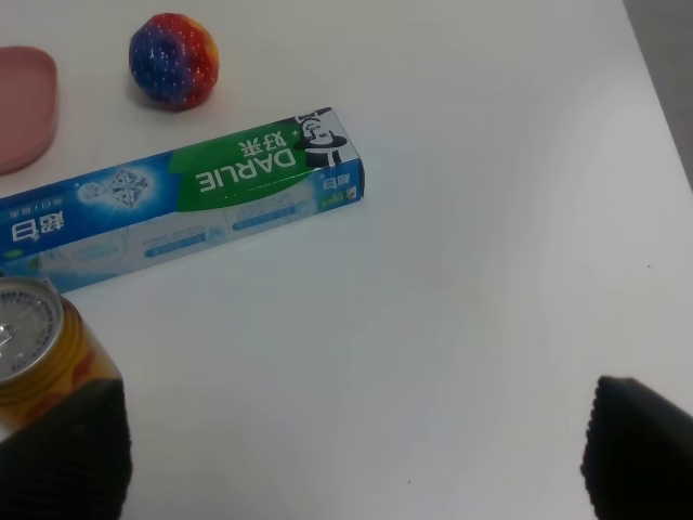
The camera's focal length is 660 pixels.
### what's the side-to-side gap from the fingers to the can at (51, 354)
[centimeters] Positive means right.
-13.9

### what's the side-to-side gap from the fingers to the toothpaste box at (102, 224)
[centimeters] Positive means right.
-14.8

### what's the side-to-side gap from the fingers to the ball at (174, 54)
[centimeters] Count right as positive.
-11.8

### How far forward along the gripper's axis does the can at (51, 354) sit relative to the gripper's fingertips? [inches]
7.1

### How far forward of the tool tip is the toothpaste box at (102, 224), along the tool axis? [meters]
0.297

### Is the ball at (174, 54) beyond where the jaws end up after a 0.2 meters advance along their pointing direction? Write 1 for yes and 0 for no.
1

